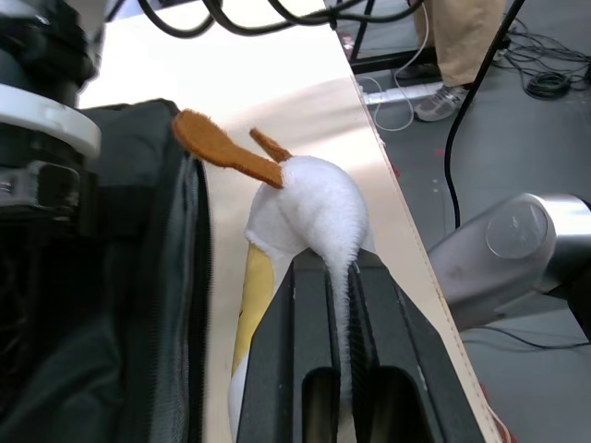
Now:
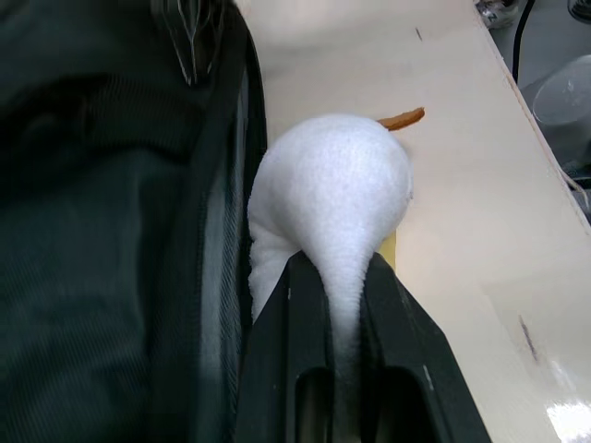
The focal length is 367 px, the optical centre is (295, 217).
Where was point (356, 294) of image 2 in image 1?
moved
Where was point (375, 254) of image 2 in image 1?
on the gripper
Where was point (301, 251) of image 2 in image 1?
on the gripper
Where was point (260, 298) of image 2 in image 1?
on the gripper
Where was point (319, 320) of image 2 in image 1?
on the gripper
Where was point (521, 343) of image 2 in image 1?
out of view
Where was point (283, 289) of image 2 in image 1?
on the gripper
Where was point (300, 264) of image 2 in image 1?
on the gripper
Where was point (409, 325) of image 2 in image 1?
on the gripper
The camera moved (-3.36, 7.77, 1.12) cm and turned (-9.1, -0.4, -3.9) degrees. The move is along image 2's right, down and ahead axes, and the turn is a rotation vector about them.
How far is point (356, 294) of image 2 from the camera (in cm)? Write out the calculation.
In image 1: it moved, so can't triangulate
Estimated depth ≈ 6.8 cm
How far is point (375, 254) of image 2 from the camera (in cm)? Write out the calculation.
In image 1: it moves with the camera, so can't triangulate
Estimated depth ≈ 7.7 cm
